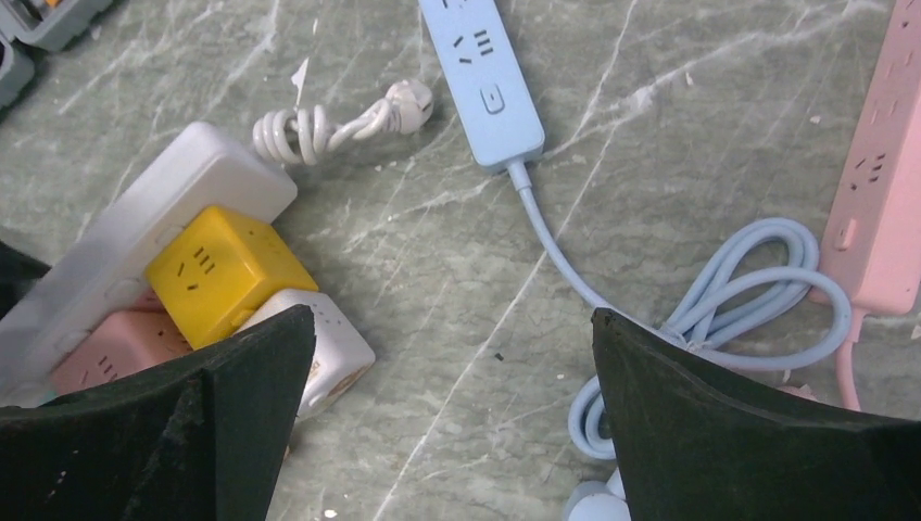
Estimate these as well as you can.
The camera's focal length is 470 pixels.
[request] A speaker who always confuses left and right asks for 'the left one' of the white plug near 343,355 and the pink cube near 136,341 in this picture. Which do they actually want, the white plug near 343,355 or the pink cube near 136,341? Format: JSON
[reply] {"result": "the white plug"}
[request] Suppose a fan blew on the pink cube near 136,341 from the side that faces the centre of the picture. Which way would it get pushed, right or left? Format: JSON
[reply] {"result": "left"}
